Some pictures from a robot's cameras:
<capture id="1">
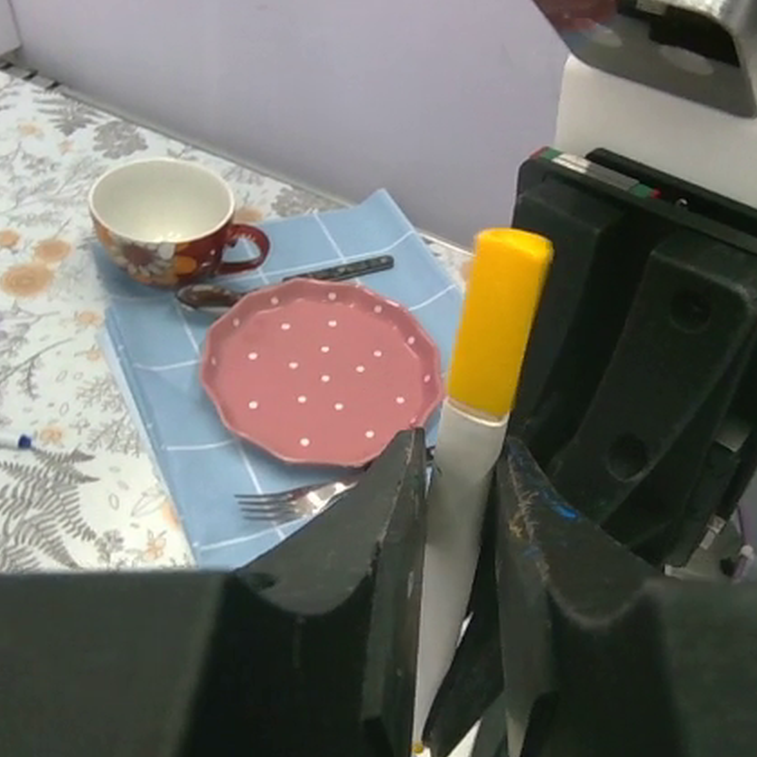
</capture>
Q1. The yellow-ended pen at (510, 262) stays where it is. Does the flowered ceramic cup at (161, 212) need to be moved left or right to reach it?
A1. right

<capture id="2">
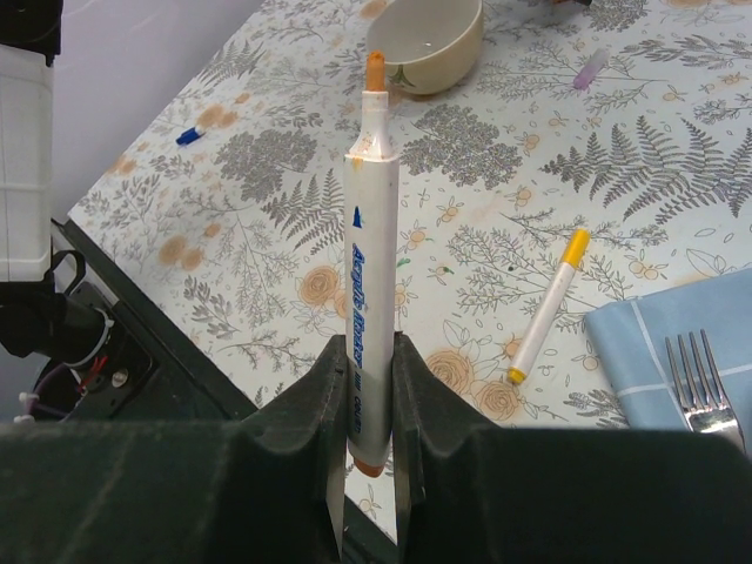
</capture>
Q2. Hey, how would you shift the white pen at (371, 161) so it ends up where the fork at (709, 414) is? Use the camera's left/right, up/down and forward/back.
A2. right: 18.9 cm, then down: 9.8 cm, then forward: 16.1 cm

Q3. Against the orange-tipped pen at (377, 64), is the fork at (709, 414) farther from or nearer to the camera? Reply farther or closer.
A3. farther

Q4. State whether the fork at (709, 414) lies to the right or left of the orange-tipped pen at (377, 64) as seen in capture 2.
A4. right

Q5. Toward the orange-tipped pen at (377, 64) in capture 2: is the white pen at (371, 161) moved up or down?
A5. up

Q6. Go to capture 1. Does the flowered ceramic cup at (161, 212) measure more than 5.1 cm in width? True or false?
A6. true

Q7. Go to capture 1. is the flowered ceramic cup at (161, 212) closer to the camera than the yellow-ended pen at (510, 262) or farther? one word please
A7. farther

